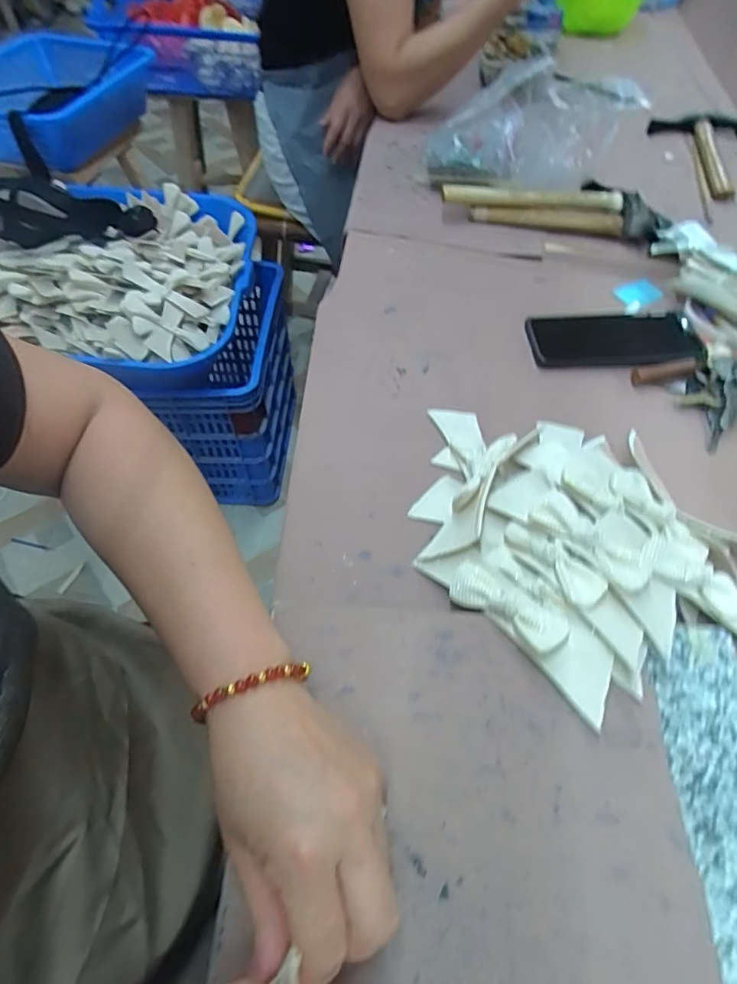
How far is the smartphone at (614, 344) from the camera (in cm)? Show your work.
Edges: (529, 345), (699, 340)
True size across the line of sight ≈ 17.2 cm
Size in the image = √((699 - 529)² + (345 - 340)²) = 170 px
Focal length ≈ 540 px
Distance = focal length · true size / size in the image = 540 · 17.2 / 170 = 54.6 cm
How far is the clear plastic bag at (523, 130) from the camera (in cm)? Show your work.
Edges: (426, 169), (649, 103)
True size across the line of sight ≈ 29.8 cm
Size in the image = √((649 - 426)² + (169 - 103)²) = 233 px
Distance = focal length · true size / size in the image = 540 · 29.8 / 233 = 69.1 cm
